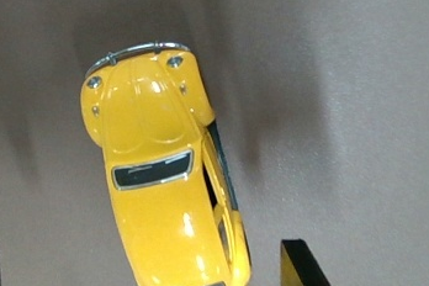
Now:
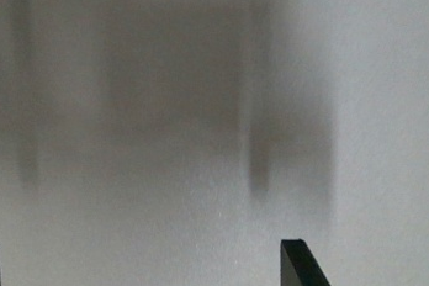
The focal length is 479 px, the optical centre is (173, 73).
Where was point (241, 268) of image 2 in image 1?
out of view
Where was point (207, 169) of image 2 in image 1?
out of view
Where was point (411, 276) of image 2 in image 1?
out of view
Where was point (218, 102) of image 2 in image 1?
out of view
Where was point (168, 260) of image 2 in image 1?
out of view
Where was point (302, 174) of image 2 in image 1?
out of view
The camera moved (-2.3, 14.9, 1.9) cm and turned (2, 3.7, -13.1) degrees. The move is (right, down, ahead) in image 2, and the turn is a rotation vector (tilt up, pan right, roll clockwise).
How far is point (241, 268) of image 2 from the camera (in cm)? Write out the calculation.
Match in image 1: out of view, so can't triangulate
Depth ~ 19.4 cm
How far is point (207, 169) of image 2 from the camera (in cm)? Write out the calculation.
Match in image 1: out of view, so can't triangulate
Depth ~ 19.0 cm
